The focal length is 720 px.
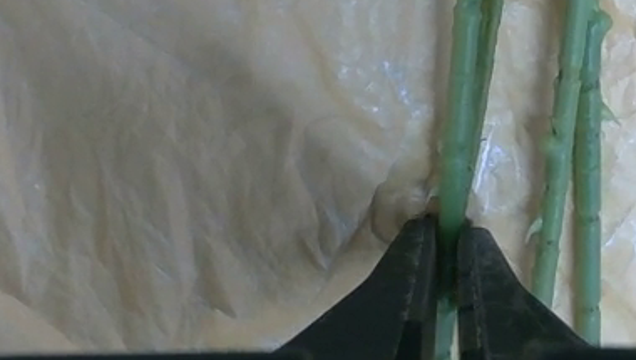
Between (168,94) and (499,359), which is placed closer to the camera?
(499,359)

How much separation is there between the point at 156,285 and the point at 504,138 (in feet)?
0.24

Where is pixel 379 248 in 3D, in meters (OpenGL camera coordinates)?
(0.013, -0.014, -0.148)

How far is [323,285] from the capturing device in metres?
0.15

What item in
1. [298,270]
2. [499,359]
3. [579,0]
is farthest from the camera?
[298,270]

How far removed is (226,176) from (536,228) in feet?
0.20

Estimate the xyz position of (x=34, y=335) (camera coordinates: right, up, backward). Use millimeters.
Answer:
(-52, -29, -148)

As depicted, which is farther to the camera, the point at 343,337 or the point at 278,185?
the point at 278,185

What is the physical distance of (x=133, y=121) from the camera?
0.14 meters

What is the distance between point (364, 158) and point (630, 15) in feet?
0.19

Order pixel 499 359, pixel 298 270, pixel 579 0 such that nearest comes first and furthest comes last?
pixel 499 359
pixel 579 0
pixel 298 270

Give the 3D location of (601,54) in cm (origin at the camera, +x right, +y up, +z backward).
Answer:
(5.4, 2.4, -13.0)

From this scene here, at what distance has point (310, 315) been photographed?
0.15 m

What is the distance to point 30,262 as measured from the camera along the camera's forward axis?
141mm

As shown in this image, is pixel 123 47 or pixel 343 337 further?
pixel 123 47

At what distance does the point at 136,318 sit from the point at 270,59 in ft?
0.19

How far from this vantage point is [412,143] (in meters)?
0.14

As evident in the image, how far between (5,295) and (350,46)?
7.7 centimetres

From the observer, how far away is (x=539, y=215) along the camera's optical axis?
143 mm

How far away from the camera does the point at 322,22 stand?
0.13 metres

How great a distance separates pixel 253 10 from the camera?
0.427ft

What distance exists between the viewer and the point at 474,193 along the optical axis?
0.14 m

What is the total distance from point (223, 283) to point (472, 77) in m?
0.06
